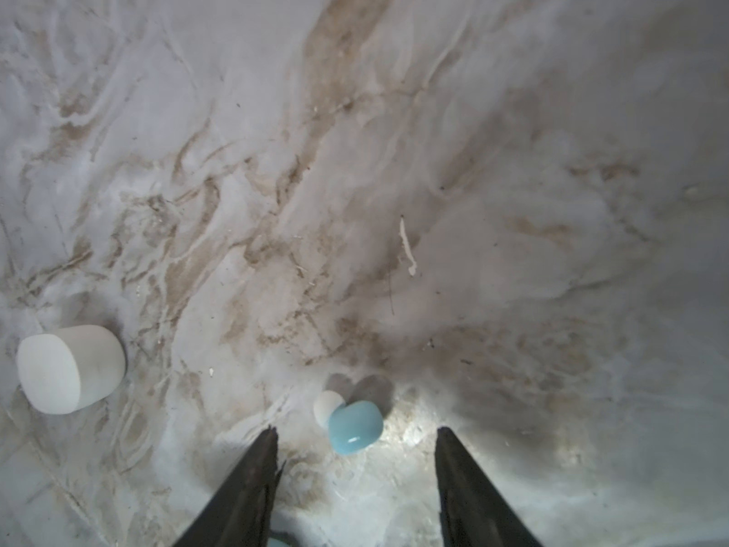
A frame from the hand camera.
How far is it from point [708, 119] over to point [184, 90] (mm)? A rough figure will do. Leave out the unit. 178
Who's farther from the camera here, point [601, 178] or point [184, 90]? point [184, 90]
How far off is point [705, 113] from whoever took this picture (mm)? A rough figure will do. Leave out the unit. 77
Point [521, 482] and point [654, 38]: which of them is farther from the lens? point [521, 482]
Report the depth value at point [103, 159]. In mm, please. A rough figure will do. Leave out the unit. 156
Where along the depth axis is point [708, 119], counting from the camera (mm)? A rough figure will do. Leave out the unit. 77
